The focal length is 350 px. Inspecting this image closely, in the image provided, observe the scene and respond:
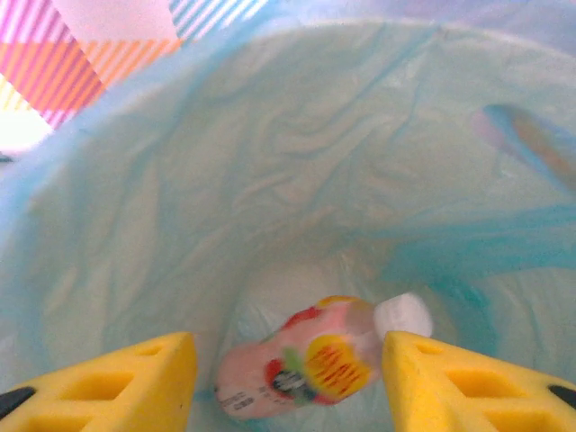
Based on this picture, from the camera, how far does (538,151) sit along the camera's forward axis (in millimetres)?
168

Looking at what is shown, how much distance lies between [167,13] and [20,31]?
12.6 cm

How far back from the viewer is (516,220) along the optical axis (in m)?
0.195

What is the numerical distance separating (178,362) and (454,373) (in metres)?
0.058

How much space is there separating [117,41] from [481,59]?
29.3cm

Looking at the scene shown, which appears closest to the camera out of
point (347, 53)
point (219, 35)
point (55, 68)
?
point (219, 35)

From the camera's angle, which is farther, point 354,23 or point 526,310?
point 526,310

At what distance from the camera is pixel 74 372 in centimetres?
6.9

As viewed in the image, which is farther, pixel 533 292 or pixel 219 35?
pixel 533 292

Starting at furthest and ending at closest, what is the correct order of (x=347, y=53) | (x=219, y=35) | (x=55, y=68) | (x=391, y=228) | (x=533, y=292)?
1. (x=55, y=68)
2. (x=391, y=228)
3. (x=533, y=292)
4. (x=347, y=53)
5. (x=219, y=35)

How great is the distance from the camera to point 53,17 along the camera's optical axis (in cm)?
28.3

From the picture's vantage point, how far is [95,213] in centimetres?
11.4

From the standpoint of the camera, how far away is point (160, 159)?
0.420ft

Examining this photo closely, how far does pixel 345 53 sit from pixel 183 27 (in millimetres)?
211

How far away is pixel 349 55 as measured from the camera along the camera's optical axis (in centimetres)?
14.7

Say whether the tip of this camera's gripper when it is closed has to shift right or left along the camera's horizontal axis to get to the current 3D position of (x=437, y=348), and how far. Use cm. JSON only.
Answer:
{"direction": "right", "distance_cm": 3.3}

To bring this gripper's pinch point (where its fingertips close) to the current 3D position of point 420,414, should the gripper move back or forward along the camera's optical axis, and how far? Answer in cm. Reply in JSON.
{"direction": "back", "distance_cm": 2.4}

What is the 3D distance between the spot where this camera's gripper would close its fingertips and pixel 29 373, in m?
0.074

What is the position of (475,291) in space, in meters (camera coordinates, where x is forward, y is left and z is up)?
(0.246, -0.134, -0.052)

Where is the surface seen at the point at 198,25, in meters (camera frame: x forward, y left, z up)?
(0.298, 0.072, 0.163)

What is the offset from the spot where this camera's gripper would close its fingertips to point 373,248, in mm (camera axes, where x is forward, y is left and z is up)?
(202, -73, 9)

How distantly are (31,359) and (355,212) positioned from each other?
210mm

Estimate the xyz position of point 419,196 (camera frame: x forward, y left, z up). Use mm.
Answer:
(229, -88, 13)

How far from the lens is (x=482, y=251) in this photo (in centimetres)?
22.4

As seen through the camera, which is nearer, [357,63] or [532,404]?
[532,404]

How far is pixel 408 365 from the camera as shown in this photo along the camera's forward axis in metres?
0.076

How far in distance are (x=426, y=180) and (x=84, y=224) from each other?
18.5 cm
